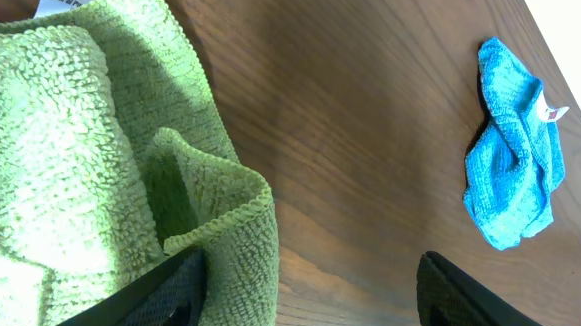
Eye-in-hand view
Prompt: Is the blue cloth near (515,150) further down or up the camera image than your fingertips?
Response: Up

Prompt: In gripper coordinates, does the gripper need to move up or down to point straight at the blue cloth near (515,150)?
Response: Down

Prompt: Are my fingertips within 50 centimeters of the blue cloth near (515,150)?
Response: Yes

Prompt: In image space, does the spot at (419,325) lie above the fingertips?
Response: No

